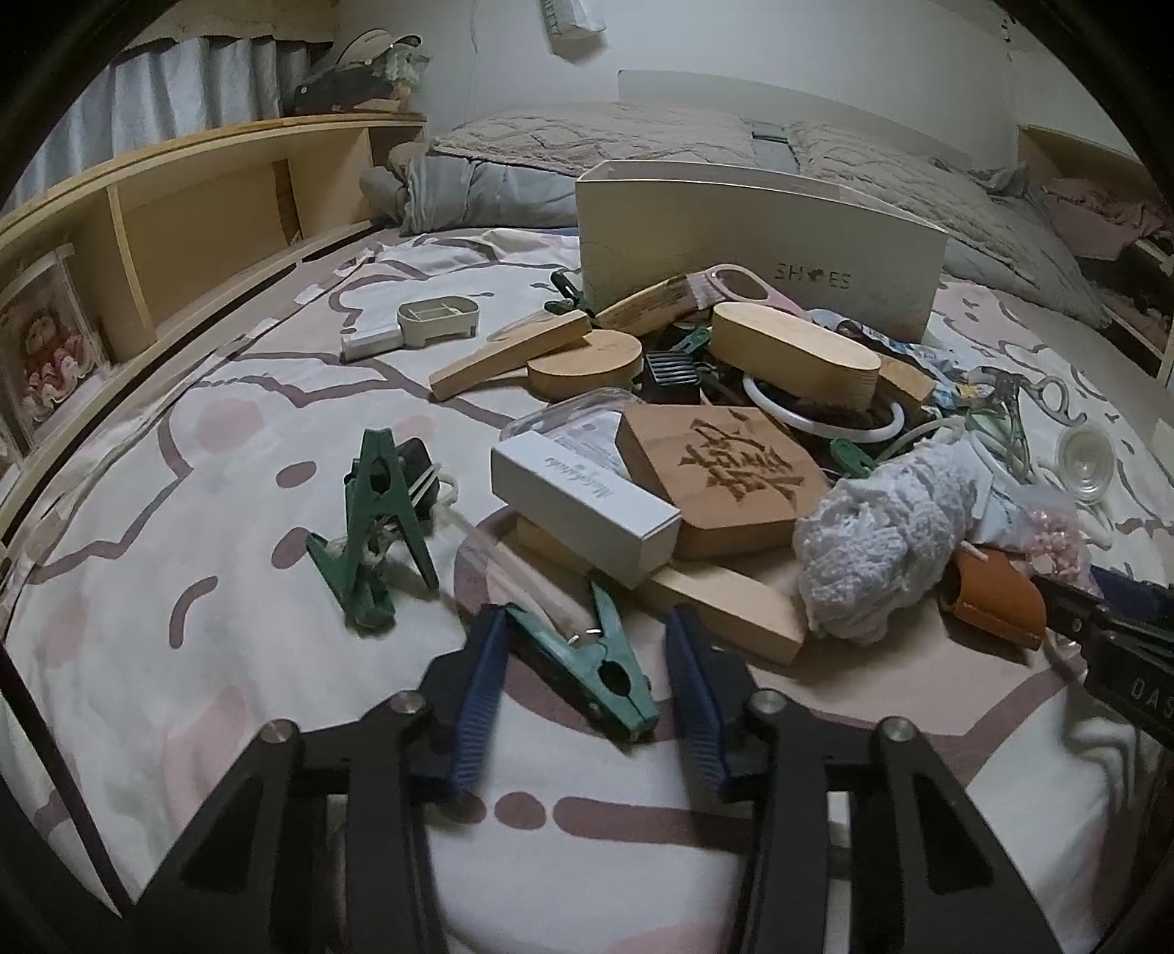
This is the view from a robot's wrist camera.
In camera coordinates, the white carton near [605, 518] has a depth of 0.121 m.
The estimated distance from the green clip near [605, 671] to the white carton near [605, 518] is 0.040 m.
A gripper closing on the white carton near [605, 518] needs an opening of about 0.026 m.
